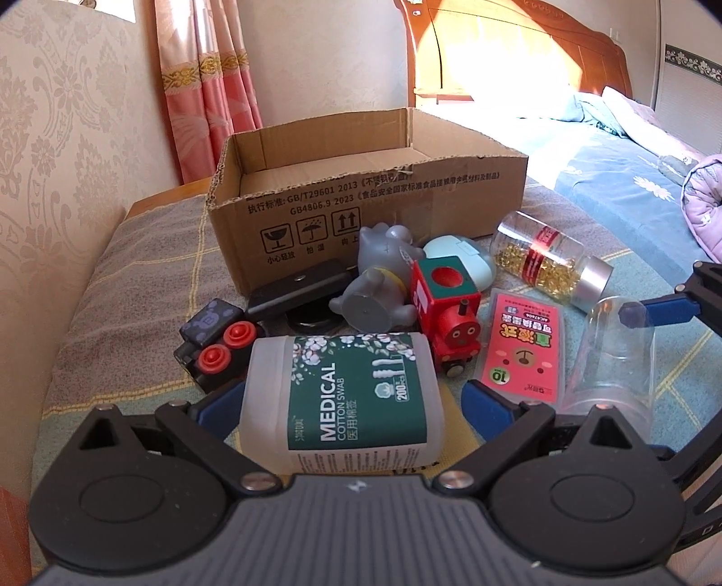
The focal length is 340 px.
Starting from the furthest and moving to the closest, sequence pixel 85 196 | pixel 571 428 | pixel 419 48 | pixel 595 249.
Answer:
pixel 419 48
pixel 85 196
pixel 595 249
pixel 571 428

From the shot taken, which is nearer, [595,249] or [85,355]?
[85,355]

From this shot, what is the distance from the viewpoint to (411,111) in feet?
1.339

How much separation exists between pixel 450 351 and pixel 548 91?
169.5cm

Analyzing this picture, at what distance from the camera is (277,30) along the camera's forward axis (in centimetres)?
100.1

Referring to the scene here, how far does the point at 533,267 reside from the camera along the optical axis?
215mm

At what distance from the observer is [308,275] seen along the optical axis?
0.719ft

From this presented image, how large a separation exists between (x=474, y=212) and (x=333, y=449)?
0.215m

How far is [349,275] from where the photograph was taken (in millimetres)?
201

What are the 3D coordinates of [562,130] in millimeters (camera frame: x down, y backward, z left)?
(-678, -1015, -812)

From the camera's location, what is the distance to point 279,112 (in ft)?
4.052

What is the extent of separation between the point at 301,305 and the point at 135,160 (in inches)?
20.94

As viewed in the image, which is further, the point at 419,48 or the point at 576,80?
the point at 576,80

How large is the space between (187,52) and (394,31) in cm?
99.5

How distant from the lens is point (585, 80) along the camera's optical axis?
127.1 cm

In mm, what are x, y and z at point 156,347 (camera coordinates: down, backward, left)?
(33, -213, 146)

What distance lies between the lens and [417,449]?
125mm

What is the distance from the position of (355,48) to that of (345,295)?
1450mm

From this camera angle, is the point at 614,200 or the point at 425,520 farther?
the point at 614,200

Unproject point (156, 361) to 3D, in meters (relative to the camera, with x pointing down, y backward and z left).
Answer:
(0.041, -0.204, 0.141)

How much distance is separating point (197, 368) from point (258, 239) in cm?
9.3

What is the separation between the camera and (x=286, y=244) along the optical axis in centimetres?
22.3

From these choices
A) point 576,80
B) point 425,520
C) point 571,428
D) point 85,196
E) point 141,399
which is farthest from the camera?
point 576,80
